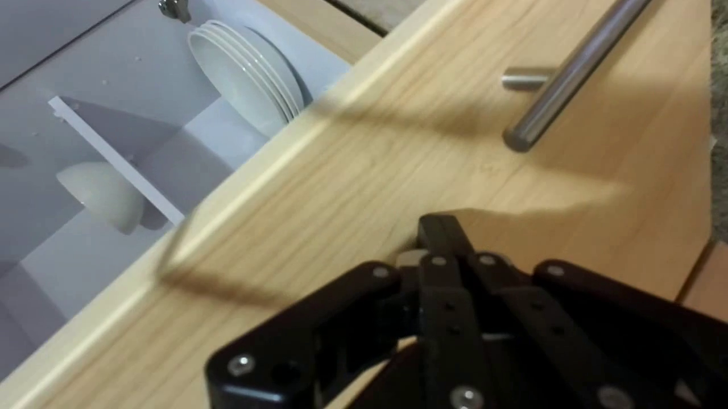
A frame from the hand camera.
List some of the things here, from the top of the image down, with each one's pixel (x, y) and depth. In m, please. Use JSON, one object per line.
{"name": "white bowl", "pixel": [220, 38], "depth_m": 0.608}
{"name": "white bowl", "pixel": [266, 55], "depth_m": 0.627}
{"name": "white bowl", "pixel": [235, 86], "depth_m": 0.700}

